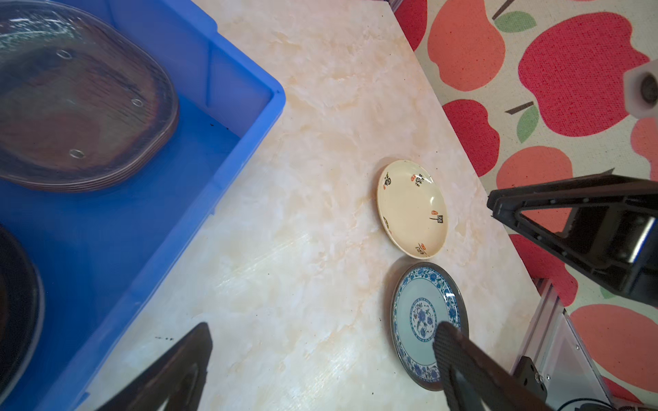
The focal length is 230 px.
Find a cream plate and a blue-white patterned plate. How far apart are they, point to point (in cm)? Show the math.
Cream plate: pixel (410, 197), depth ≈ 38.9 cm
Blue-white patterned plate: pixel (428, 301), depth ≈ 34.5 cm
Offset in the image plane ≈ 14.7 cm
Depth offset = 38.9 - 34.5 = 4.4 cm
Distance = √(offset in the image plane² + depth offset²) = √(14.7² + 4.4²) = 15.3 cm
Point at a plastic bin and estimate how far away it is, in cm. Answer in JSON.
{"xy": [104, 241], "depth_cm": 19.7}
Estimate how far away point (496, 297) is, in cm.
42.7
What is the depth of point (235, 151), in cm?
17.4
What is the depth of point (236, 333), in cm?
22.8
